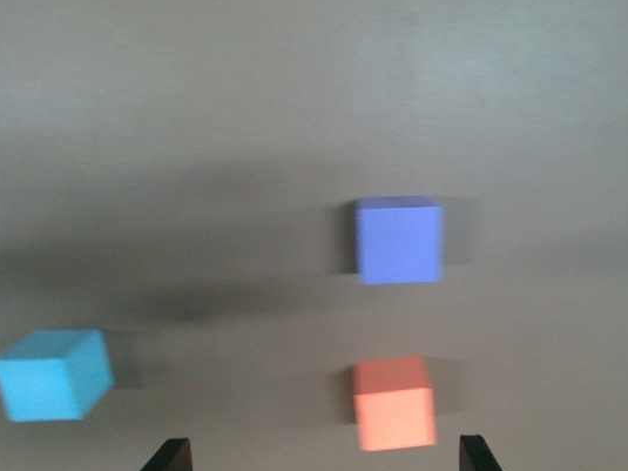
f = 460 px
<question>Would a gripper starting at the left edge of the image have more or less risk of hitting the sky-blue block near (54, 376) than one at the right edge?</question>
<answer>more</answer>
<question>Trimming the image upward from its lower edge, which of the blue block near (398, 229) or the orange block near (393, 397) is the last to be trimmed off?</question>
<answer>the blue block</answer>
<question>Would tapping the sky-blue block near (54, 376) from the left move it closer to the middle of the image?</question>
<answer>yes</answer>
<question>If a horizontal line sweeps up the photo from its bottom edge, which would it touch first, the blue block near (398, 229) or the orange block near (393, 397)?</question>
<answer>the orange block</answer>
